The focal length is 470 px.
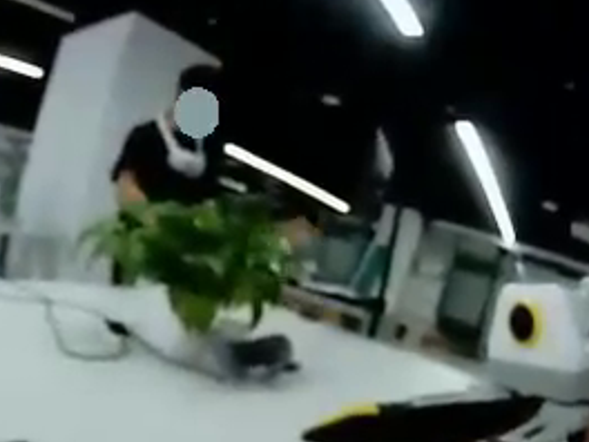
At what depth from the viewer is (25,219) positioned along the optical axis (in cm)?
326.6

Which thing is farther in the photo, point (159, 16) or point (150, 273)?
point (159, 16)

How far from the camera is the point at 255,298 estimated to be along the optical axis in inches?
32.78

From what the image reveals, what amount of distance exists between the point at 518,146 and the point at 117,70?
12.139 ft

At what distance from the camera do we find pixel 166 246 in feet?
2.629

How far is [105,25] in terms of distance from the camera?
328.7 centimetres

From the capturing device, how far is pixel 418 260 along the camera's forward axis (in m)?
4.941

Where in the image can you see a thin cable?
[81, 324]

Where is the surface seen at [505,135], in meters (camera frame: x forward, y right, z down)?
(4.322, 2.093, -0.921)

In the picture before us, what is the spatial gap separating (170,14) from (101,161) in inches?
57.56

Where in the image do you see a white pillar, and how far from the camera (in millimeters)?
[81,126], 3170 millimeters

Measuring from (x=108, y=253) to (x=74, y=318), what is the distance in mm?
229

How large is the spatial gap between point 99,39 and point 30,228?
5.208 ft

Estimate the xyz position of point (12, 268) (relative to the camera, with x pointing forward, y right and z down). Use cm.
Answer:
(315.3, -214.8, 29.8)

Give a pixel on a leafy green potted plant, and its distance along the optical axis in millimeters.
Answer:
[204, 251], 793 millimeters

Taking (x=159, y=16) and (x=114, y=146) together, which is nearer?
(x=114, y=146)

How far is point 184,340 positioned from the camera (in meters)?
0.805

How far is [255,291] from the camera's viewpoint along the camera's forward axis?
0.828 m

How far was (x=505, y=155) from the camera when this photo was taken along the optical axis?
4.541 meters

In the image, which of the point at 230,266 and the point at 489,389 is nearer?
the point at 489,389
